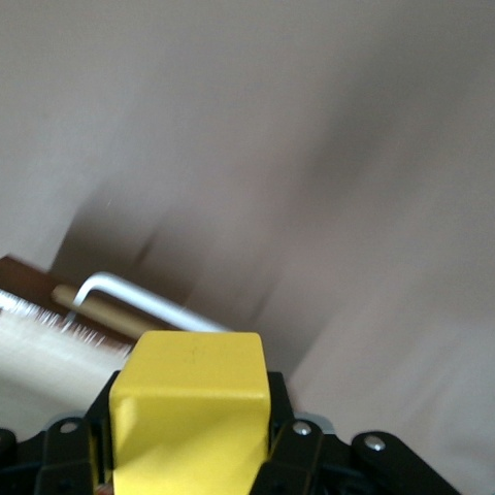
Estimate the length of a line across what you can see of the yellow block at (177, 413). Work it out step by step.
True size ≈ 5.0 cm
Opposite edges: (110, 413), (269, 413)
Size in pixels = 269 - 110 = 159 px
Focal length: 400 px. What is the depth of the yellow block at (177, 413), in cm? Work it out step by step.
Distance from the camera = focal length × true size / size in pixels = 400 × 5.0 / 159 = 12.6 cm
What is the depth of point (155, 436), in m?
0.127
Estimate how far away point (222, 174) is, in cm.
48.8
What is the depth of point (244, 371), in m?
0.138
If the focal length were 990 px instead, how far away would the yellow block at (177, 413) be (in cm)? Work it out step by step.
Distance from the camera = focal length × true size / size in pixels = 990 × 5.0 / 159 = 31.1 cm
